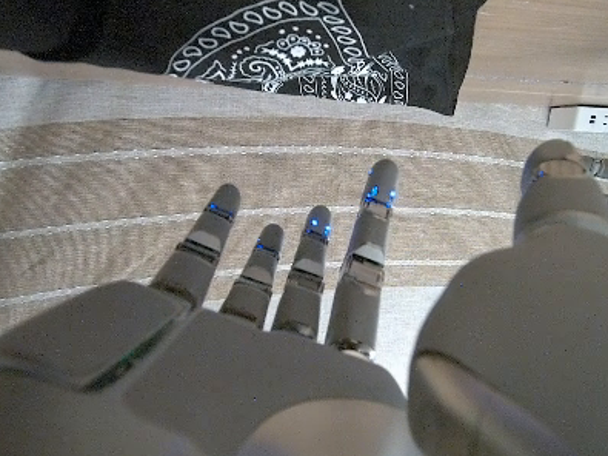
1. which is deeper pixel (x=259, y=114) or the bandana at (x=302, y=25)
My answer is pixel (x=259, y=114).
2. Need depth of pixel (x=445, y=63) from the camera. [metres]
Depth: 0.244 m.
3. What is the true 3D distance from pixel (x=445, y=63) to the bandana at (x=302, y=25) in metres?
Roughly 0.122 m in a straight line.
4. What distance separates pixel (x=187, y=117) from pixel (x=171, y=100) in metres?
It's about 0.033 m.
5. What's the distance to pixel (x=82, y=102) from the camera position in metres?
Approximately 0.613 m.
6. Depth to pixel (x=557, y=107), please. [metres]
Around 0.696 m.
